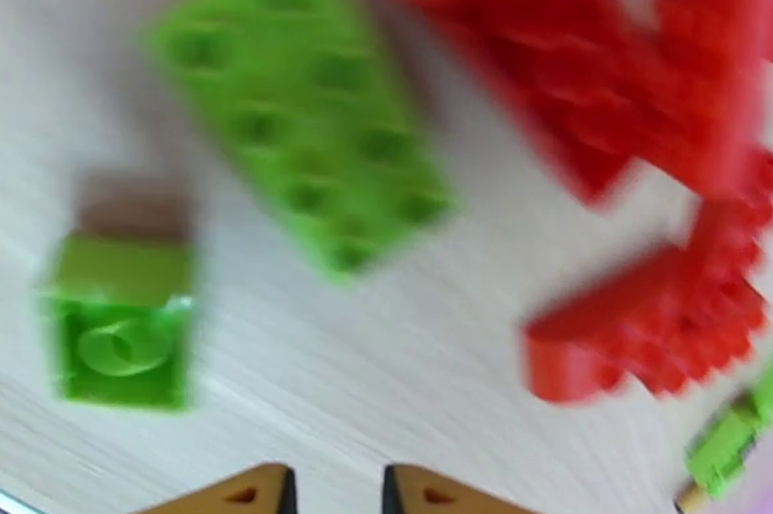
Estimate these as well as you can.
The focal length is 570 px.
- alignment offset from the gripper's centerline to the small green lego at (122, 325): Left: 4 centimeters / up: 2 centimeters
- alignment offset from the gripper's centerline to the larger green lego at (304, 99): Left: 1 centimeter / up: 6 centimeters
- alignment offset from the gripper's centerline to the red legos: Right: 5 centimeters / up: 6 centimeters
